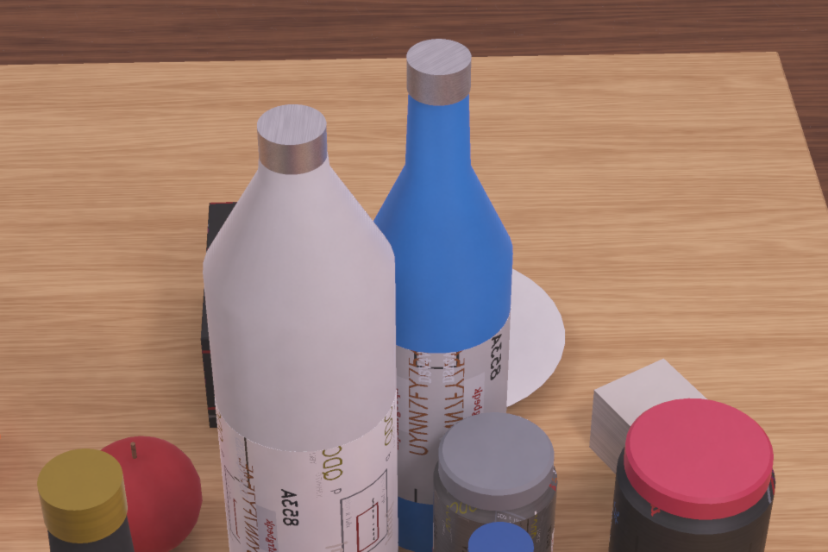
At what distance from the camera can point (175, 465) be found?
1005mm

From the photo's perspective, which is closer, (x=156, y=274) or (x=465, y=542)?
(x=465, y=542)

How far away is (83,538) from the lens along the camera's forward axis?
0.659 m

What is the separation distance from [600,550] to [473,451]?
14.0 centimetres

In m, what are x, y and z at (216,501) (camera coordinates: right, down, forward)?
(-0.112, 0.128, 1.061)

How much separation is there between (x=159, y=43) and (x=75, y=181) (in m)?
1.371

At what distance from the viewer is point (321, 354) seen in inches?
32.95

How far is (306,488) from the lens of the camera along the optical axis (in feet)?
2.922

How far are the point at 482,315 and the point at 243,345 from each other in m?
0.141

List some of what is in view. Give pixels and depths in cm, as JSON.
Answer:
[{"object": "jar", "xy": [693, 481], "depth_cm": 89.7}]

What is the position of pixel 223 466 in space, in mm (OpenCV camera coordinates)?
(-93, 93, 921)

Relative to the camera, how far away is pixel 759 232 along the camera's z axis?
124.5cm

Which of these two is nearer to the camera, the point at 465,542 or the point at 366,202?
the point at 465,542

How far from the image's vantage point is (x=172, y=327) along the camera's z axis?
1174mm

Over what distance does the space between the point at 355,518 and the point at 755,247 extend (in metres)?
0.429

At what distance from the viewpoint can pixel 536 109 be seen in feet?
4.438

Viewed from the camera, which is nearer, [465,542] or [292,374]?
[292,374]

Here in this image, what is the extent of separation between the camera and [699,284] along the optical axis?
120.5 cm
